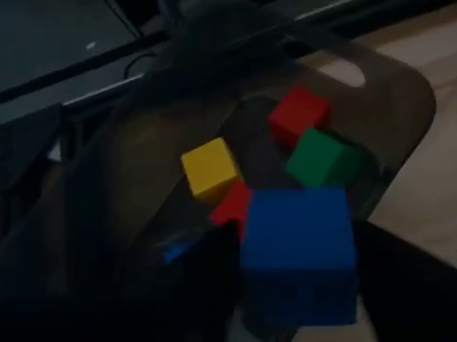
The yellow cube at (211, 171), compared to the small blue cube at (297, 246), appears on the left side in the image.
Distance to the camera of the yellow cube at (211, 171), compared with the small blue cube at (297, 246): farther.
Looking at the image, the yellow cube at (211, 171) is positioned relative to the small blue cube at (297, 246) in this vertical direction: up.
